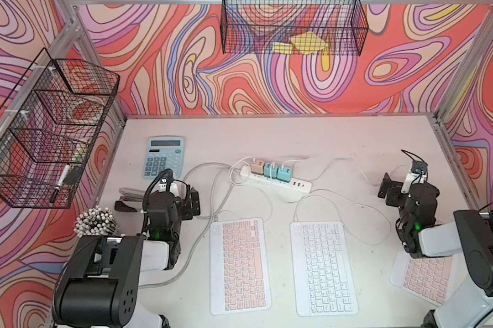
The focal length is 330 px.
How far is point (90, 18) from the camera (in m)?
0.97
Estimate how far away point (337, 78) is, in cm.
115.8
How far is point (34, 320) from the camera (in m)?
0.80
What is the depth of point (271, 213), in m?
0.99
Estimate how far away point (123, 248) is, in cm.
49.9
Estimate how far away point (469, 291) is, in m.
0.56
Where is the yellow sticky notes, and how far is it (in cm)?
(309, 42), 92.6 cm
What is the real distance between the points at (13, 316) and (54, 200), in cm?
28.8
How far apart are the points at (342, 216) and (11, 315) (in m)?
0.84
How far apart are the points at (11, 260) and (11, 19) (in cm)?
53.4
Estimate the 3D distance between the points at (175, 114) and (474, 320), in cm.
106.3
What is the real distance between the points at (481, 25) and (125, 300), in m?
1.15
